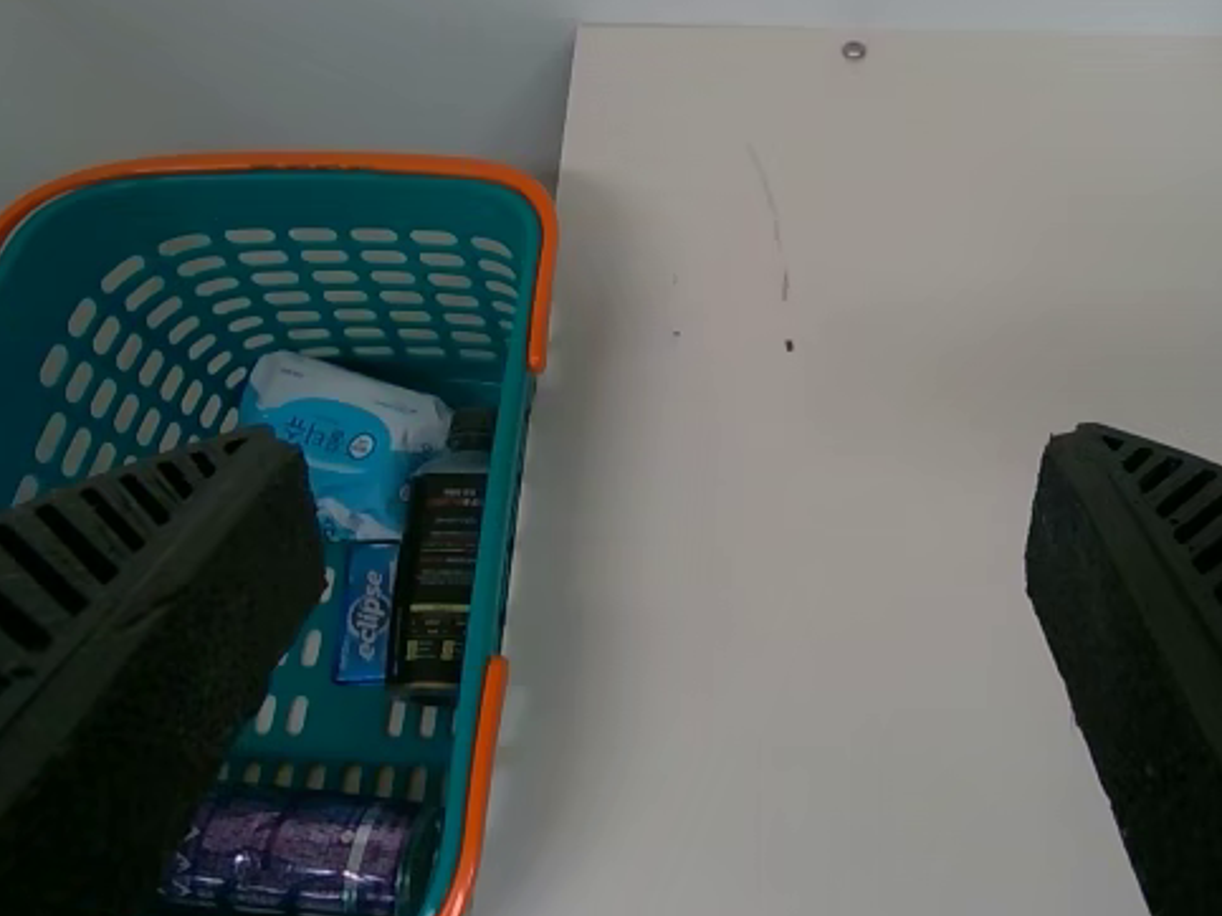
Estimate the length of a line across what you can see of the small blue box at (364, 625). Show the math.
Actual size ≈ 7.9 cm
Opposite edges: (359, 681), (372, 542)
Apparent size = sqrt((372 - 359)^2 + (681 - 542)^2) = 140 px
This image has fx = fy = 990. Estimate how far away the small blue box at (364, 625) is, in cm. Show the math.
Depth = focal length * actual size / apparent size = 990 * 7.9 / 140 = 55.9 cm
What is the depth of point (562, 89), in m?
0.658
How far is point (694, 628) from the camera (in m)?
0.437
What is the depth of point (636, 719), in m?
0.419
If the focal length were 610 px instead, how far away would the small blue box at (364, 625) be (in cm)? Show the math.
Depth = focal length * actual size / apparent size = 610 * 7.9 / 140 = 34.4 cm
